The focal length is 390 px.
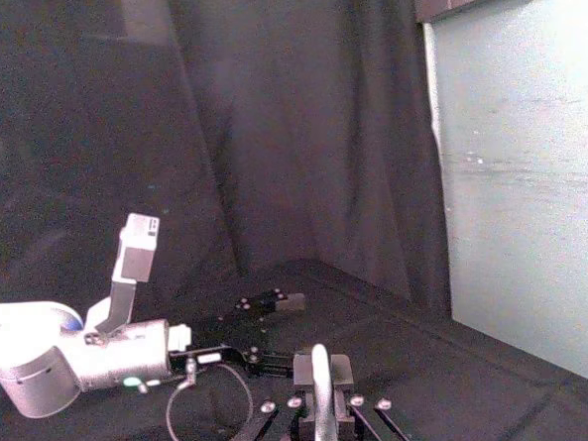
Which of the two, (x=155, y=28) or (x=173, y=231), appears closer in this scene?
(x=155, y=28)

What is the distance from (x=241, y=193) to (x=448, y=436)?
21.39 inches

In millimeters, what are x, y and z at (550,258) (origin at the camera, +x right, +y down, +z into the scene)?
(479, 70, 720)

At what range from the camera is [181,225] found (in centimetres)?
75.2

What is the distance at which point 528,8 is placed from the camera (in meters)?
0.622

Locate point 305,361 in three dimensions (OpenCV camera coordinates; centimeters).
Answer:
(0.4, 5.2, 14.5)

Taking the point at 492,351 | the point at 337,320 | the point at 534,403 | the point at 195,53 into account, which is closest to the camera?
the point at 534,403

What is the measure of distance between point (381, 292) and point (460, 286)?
1.193 ft

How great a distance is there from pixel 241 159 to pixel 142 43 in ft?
0.860

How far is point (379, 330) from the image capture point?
0.578 m

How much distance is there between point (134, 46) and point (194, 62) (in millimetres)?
102

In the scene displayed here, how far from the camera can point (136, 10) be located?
643 mm

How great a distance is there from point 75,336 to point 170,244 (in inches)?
16.14

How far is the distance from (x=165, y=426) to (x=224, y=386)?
80 mm

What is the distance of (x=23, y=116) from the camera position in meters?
0.619

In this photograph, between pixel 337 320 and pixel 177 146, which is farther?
pixel 177 146

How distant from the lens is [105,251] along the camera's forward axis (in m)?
0.712

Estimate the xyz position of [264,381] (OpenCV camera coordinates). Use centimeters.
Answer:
(-3.8, 20.3, 49.3)

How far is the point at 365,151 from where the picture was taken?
835mm

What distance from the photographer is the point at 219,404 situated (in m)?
0.466

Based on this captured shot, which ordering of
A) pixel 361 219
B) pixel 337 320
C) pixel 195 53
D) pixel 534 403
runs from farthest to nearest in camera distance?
pixel 361 219
pixel 195 53
pixel 337 320
pixel 534 403

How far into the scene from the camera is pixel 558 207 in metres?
0.679

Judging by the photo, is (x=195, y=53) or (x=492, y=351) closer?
(x=492, y=351)
